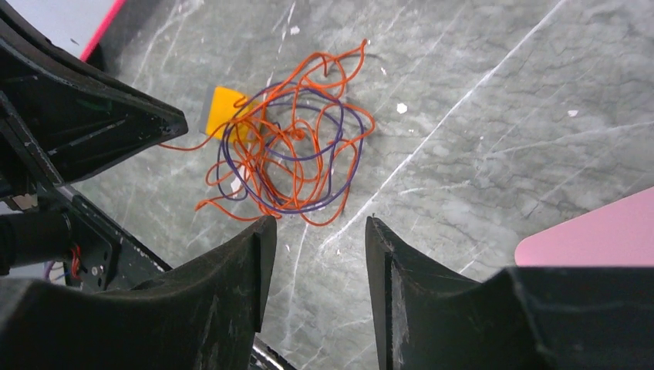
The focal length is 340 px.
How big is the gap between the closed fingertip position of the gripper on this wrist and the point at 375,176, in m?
0.100

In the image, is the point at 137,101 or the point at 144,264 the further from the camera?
the point at 144,264

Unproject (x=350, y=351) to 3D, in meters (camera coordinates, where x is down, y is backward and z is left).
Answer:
(0.127, -0.251, -0.013)

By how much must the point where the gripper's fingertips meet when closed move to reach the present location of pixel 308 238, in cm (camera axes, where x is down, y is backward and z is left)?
(2.5, -11.7, 1.4)

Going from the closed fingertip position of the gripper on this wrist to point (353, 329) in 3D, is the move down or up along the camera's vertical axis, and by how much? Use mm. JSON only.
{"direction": "down", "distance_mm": 91}

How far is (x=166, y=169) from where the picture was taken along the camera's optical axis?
0.344 m

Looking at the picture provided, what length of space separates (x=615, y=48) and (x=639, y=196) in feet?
0.259

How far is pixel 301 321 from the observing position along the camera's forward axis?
0.271 metres

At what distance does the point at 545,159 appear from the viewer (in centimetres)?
19.1

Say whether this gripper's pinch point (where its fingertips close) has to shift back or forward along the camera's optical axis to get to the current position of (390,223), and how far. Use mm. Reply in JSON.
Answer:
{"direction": "forward", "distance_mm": 86}

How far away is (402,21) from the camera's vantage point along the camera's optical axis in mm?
228

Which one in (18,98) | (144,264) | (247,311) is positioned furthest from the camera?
(144,264)

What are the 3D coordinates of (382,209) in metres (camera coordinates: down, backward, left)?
(0.018, -0.237, -0.035)

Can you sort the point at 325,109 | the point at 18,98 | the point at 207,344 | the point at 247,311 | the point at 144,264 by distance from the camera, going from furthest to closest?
1. the point at 144,264
2. the point at 325,109
3. the point at 18,98
4. the point at 247,311
5. the point at 207,344

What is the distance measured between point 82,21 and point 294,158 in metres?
0.267

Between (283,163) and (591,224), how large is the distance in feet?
0.683

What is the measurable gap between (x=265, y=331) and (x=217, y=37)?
269 millimetres

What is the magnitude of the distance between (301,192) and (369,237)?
0.145m

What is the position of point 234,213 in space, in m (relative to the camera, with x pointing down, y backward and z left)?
(0.028, -0.302, 0.089)

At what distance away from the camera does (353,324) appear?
0.249 metres

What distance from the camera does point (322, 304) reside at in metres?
0.262

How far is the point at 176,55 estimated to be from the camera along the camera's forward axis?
334mm

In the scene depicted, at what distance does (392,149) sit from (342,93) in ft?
0.189

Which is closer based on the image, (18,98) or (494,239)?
(18,98)

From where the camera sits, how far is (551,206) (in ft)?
0.624

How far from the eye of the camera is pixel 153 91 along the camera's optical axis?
13.83 inches

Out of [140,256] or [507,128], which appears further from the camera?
[140,256]
